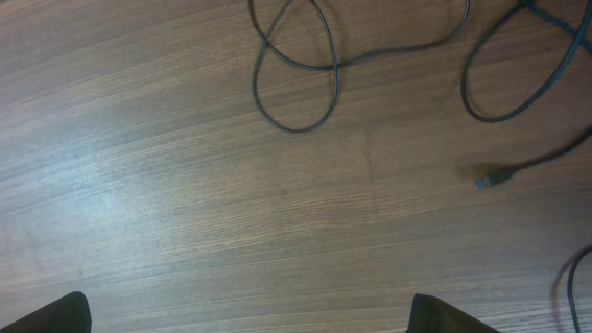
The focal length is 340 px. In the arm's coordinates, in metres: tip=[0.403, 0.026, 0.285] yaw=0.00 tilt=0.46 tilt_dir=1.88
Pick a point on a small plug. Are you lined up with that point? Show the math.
Small plug: pixel (500, 175)
Where the gripper would land: (294, 219)
Gap right in the picture ≈ 0.214 m
Gap up in the picture ≈ 0.051 m
Picture right, in the arm's axes = (cos(yaw), sin(yaw)) = (cos(0.00), sin(0.00)) = (1.000, 0.000)
Picture up, in the arm's axes = (-sin(yaw), cos(yaw)) = (0.000, 1.000)
Move = gap right × picture right + gap up × picture up = 0.214 × (1.000, 0.000) + 0.051 × (0.000, 1.000) = (0.214, 0.051) m
New position = tip + move = (0.403, 0.026) + (0.214, 0.051) = (0.617, 0.077) m
Distance to move = √(0.214² + 0.051²) = 0.220 m
Lined up (within 0.02 m)? 0.220 ≥ 0.02, so no
